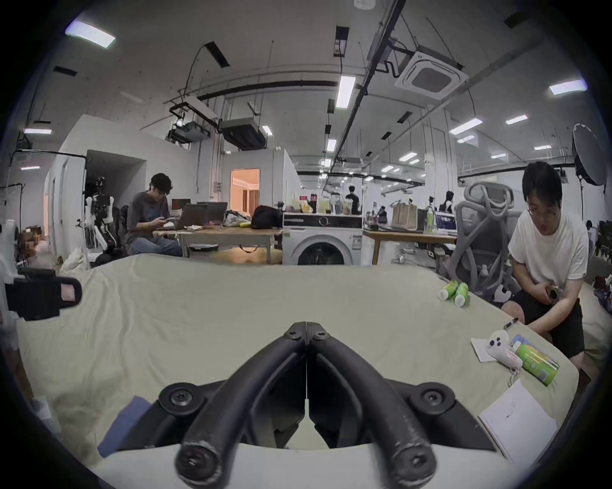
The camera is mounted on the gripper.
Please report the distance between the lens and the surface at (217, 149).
Approximately 534 cm.
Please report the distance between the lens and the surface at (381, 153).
Approximately 741 cm.
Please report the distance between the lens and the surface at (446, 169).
Approximately 471 cm.
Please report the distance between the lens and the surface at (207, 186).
Approximately 529 cm.
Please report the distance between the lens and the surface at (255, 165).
Approximately 583 cm.
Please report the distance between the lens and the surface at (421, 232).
Approximately 128 cm.
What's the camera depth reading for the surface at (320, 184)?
Approximately 781 cm.
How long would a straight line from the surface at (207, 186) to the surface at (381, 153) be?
Approximately 756 cm.
